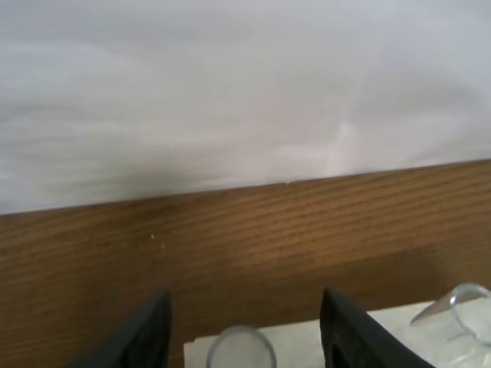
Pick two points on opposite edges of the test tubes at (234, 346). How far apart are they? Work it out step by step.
Actual span ≈ 3.7 cm
Edges: (211, 346), (271, 346)
Span in pixels = 271 - 211 = 60 px
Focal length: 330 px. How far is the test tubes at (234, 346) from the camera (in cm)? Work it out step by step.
Distance from the camera = focal length × actual span / span in pixels = 330 × 3.7 / 60 = 20.4 cm
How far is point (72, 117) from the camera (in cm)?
20.8
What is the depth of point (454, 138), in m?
0.291
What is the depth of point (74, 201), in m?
0.264
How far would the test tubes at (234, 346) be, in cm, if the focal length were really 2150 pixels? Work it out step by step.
Distance from the camera = focal length × actual span / span in pixels = 2150 × 3.7 / 60 = 132.6 cm
